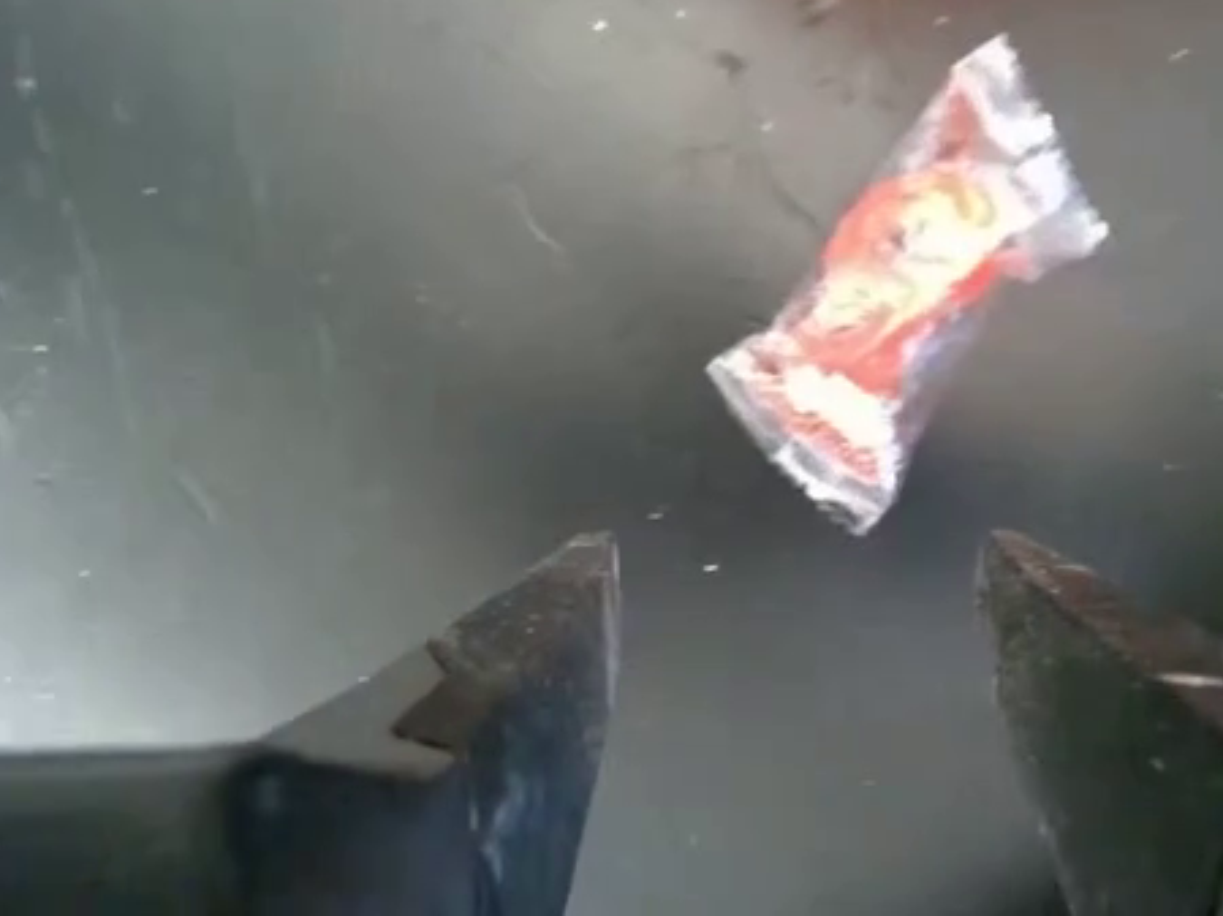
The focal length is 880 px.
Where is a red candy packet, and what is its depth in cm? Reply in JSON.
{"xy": [974, 218], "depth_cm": 14.0}
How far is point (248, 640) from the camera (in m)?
0.159
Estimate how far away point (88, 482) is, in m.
0.157
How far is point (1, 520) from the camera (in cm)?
15.8
